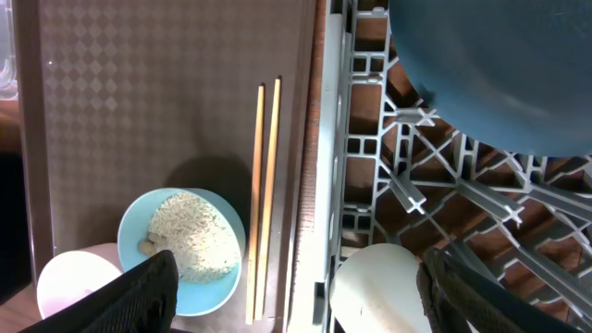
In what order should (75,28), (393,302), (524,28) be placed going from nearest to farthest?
(524,28) → (393,302) → (75,28)

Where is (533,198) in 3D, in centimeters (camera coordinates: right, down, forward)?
(18.5, 2.6, 22.8)

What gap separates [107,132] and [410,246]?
0.320 m

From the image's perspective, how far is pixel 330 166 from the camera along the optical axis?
17.6 centimetres

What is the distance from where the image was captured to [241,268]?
0.998 ft

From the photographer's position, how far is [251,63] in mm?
272

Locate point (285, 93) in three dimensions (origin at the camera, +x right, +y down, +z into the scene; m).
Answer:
(-0.007, -0.064, 0.269)

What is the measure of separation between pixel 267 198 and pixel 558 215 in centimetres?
23.8

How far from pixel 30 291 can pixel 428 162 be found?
48.6cm

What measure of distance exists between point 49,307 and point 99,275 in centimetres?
7.5

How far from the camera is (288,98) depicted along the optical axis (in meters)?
0.270

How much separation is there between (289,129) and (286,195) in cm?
6.2

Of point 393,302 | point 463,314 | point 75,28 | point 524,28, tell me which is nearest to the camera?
point 463,314

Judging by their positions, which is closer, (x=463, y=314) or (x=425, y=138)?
(x=463, y=314)

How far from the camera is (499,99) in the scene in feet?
0.497

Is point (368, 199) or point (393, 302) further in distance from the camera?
point (368, 199)

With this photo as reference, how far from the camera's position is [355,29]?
9.50 inches

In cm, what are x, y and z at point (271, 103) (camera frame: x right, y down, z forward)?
(-2.0, -5.6, 27.3)

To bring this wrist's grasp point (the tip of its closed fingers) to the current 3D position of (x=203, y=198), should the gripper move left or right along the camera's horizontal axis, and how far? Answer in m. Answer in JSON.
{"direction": "left", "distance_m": 0.079}

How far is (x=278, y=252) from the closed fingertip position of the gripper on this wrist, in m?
0.207

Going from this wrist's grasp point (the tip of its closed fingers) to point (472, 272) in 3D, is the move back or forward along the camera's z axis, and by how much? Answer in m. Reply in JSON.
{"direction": "back", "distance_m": 0.020}

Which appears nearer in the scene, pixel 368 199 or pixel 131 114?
pixel 368 199

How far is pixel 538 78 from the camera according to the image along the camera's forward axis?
0.141 meters

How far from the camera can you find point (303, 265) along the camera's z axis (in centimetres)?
29.1

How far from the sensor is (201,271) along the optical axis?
0.300 meters

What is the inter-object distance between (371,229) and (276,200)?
0.298ft

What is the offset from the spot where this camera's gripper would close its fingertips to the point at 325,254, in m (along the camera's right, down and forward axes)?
(0.020, 0.021, 0.091)
